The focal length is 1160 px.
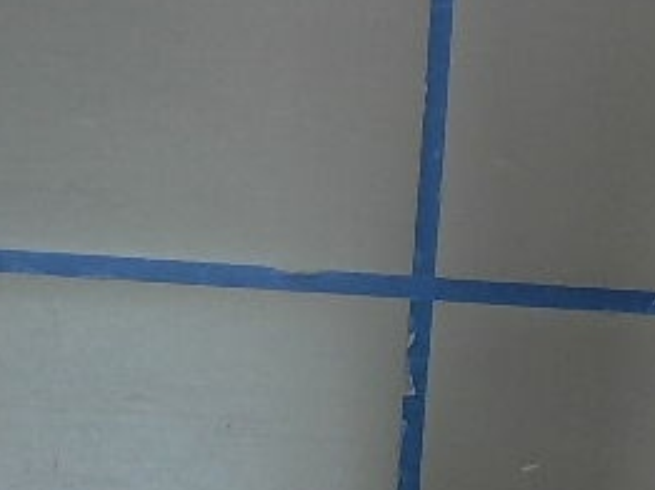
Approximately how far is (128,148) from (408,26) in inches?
5.21

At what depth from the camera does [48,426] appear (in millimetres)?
501

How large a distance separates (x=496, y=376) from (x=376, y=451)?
6.1 cm

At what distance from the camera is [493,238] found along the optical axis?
0.50 meters

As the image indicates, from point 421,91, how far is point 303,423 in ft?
0.50

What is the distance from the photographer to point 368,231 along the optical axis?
50.1 centimetres

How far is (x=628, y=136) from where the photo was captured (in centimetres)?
50.0

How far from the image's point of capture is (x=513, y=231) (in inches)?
19.69

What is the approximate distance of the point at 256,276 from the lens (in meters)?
0.50

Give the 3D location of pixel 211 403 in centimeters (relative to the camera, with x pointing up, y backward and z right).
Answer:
(-6.9, -50.1, -5.0)

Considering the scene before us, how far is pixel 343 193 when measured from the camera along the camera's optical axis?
1.644 feet

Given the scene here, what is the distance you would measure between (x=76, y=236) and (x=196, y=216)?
0.173 ft

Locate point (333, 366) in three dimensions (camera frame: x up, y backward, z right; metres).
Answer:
(-0.053, -0.500, 0.003)

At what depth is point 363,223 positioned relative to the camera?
1.643 feet

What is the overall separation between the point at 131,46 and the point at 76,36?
0.079 feet

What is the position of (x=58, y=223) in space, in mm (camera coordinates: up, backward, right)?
(9, -502, -116)

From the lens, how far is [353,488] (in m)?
0.50

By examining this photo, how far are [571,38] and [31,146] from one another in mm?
238
